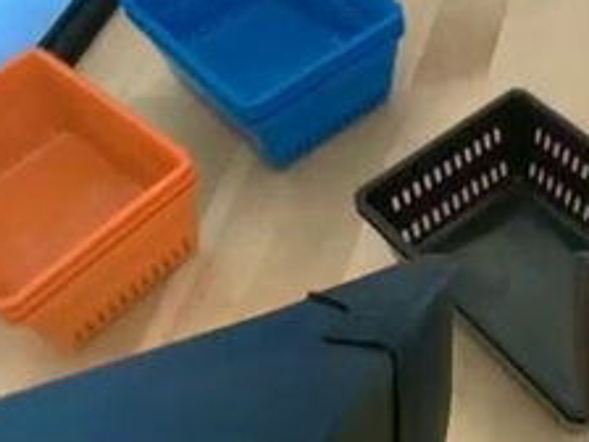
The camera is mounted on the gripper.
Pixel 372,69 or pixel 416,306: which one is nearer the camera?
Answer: The nearer to the camera, of pixel 372,69 and pixel 416,306, is pixel 416,306.
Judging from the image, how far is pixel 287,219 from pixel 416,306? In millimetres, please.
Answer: Pixel 287,219 and pixel 416,306 are 422 millimetres apart.
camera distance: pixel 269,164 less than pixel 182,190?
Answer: no
